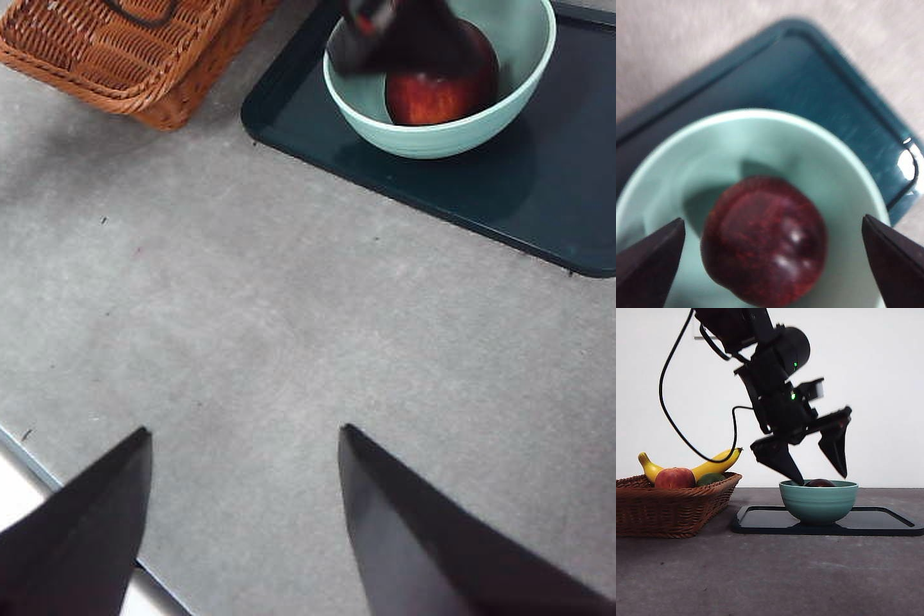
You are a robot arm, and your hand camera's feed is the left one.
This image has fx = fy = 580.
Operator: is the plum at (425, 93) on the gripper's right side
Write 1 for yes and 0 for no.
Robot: 1
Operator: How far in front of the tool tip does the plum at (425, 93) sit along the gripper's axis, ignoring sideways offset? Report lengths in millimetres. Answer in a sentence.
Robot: The forward offset of the plum at (425, 93) from the gripper's fingertips along the approach axis is 231 mm.
